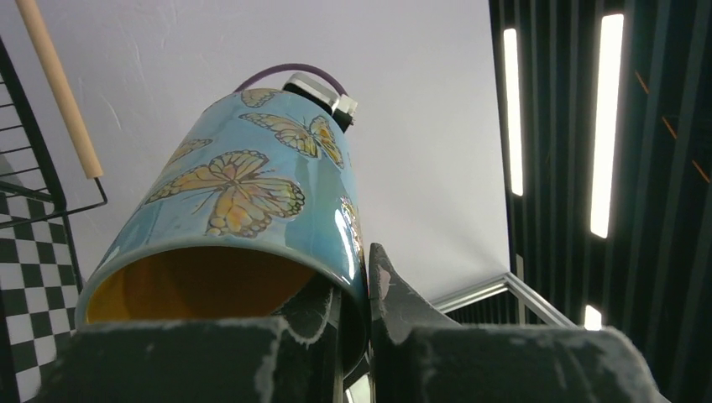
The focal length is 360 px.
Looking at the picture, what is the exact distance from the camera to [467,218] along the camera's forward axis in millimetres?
932

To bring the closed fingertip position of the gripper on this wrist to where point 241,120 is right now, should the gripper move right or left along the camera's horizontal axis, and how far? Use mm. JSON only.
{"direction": "left", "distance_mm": 45}

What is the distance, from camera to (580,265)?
234.5cm

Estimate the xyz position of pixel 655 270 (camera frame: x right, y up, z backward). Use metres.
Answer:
(1.543, -0.358, -1.886)

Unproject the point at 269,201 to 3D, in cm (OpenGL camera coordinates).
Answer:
(-2.7, 0.0, -10.5)

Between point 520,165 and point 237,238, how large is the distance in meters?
2.96

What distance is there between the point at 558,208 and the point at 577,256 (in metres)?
0.33

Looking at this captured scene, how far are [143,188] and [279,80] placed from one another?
1.105ft

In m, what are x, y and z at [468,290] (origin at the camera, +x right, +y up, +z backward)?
(0.299, -0.244, -1.010)

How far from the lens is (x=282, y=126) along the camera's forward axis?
0.462 ft

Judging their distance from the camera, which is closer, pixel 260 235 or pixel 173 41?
pixel 260 235

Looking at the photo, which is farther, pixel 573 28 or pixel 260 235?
pixel 573 28

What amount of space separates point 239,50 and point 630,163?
1.97 m

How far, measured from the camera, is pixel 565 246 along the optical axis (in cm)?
238.8

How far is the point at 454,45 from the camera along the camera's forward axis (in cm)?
76.5

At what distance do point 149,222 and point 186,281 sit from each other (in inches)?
2.26

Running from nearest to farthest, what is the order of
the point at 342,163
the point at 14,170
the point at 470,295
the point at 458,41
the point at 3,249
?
1. the point at 342,163
2. the point at 3,249
3. the point at 14,170
4. the point at 458,41
5. the point at 470,295

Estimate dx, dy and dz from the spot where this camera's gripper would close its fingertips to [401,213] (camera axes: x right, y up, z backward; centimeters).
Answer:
(9.8, -0.8, -72.4)

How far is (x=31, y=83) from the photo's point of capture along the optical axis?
1.948ft

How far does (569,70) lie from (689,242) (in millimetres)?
1049

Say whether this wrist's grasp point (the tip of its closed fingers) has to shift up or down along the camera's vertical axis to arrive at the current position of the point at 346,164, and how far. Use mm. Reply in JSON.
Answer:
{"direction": "up", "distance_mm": 34}

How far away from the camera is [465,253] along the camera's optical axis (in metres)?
0.97

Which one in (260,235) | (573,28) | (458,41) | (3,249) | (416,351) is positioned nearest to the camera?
(416,351)

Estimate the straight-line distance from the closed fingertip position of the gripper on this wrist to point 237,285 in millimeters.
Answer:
55

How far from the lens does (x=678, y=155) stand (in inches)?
60.90

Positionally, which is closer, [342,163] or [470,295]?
[342,163]

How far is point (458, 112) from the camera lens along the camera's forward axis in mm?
820
